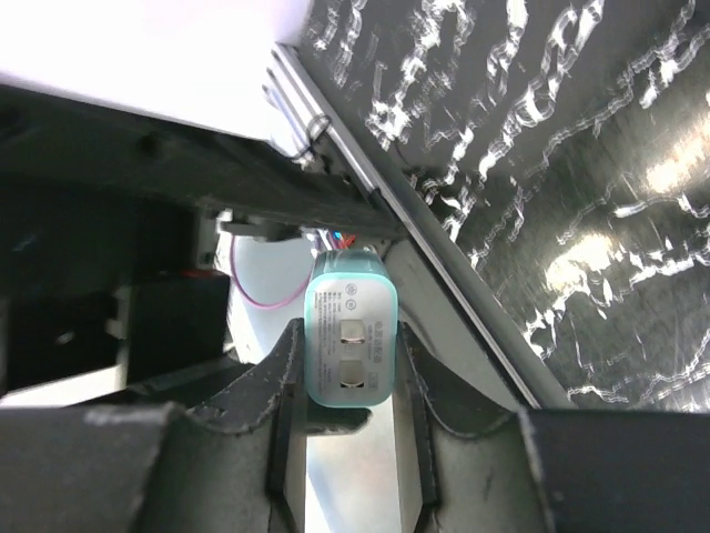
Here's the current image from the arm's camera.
> Q: distance between the spot at (144, 92) and the spot at (342, 166), in inches? Tell me briefly.
Estimated: 13.7 inches.
> Could you estimate how far the spot at (245, 172) is from the camera, in inches? Tell me briefly.
Somewhere near 5.2 inches.
> how far is it the spot at (459, 104) to the spot at (245, 172)
Give it in inches. Tell me briefly.
The distance is about 12.0 inches.
> how far away is the spot at (198, 342) from the camera in this shot
Give it in inches. Tell me briefly.
I'd estimate 7.5 inches.
